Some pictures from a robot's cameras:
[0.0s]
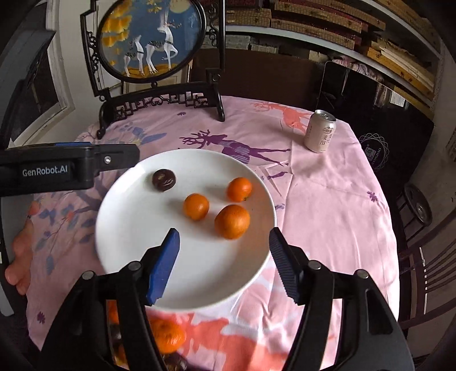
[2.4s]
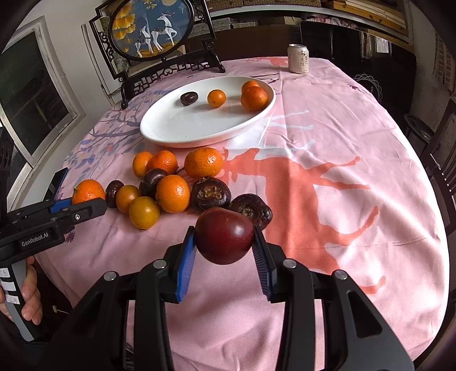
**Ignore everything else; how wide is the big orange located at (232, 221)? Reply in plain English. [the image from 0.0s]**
Around 4.6 centimetres, I'd say.

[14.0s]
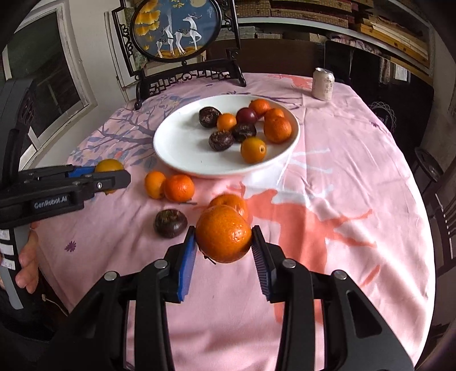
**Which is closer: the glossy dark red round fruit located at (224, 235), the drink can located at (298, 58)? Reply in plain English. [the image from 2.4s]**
The glossy dark red round fruit, by the look of it.

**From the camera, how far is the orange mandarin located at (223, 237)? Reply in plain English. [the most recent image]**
Roughly 9.9 centimetres.

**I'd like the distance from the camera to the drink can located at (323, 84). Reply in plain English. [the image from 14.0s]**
Maybe 36.5 centimetres.

